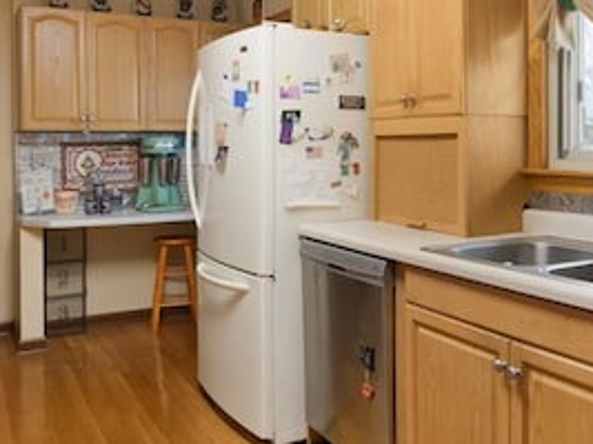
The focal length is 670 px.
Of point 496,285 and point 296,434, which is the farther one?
point 296,434

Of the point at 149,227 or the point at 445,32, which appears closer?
the point at 445,32

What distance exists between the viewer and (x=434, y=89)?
7.80ft

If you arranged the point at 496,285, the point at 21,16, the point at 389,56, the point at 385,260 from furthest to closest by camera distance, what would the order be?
1. the point at 21,16
2. the point at 389,56
3. the point at 385,260
4. the point at 496,285

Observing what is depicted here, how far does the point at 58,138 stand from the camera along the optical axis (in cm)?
444

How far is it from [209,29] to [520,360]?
354 centimetres

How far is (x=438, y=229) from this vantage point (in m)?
2.43

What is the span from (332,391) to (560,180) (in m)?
1.12

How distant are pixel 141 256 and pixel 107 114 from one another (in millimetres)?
1033

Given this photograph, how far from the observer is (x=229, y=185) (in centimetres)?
286

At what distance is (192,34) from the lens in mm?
4506

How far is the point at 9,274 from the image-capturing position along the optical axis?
4.41 meters

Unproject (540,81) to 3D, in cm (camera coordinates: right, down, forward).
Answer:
(87, -50, 231)

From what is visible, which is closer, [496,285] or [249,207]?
[496,285]

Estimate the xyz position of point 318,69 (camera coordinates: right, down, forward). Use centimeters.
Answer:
(9, -63, 268)

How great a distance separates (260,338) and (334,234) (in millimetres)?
569

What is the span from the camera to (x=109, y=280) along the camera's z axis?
15.3 ft

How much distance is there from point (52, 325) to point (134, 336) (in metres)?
0.57

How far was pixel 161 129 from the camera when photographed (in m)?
4.50

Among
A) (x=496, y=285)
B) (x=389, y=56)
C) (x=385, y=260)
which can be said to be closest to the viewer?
(x=496, y=285)

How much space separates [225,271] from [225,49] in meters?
0.96

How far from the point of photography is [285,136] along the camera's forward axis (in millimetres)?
2631

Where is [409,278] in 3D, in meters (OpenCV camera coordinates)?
(0.35, 0.17, 2.07)
